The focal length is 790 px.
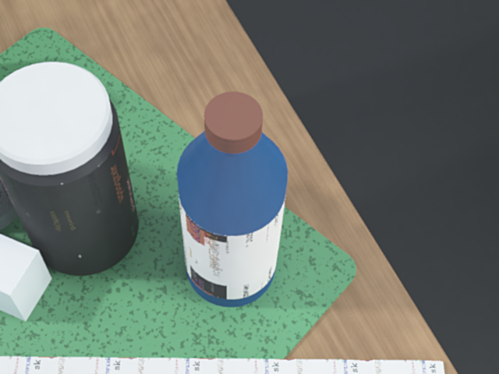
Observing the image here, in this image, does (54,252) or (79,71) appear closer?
(79,71)

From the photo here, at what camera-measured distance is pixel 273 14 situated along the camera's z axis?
1486 millimetres

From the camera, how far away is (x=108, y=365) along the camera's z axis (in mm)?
525

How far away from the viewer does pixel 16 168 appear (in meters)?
0.438

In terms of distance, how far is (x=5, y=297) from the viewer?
1.663 ft

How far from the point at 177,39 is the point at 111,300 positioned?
23.9 cm

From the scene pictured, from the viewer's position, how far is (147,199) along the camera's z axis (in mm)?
588

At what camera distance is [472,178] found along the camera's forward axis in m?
1.319

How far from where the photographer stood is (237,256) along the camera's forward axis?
477 millimetres

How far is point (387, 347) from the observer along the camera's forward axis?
540 mm

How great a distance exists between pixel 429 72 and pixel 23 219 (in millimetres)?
1063

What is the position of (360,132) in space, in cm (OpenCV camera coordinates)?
(19.0, -9.4, 135.9)

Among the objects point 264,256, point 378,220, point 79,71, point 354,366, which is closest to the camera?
point 79,71

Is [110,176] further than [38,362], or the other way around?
[38,362]

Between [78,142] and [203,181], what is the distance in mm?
72

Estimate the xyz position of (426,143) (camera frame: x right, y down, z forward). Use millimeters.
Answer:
(300, -74, 1350)

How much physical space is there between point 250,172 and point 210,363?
16.5 centimetres

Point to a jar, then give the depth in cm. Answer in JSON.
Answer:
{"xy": [66, 167], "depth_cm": 43.6}
